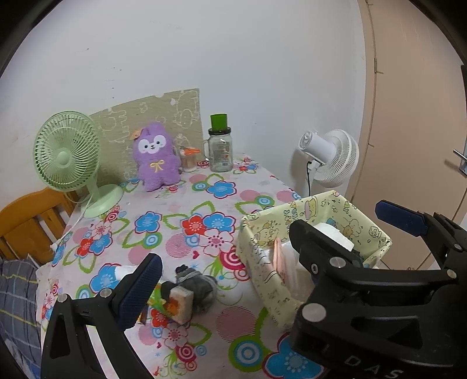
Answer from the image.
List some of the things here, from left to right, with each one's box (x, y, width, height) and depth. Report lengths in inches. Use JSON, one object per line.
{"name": "purple plush toy", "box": [133, 122, 48, 70], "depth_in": 19.5}
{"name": "clear plastic container", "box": [180, 148, 21, 24], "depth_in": 22.3}
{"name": "glass jar", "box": [203, 127, 30, 45], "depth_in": 21.4}
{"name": "white electric fan", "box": [299, 129, 60, 59], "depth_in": 27.1}

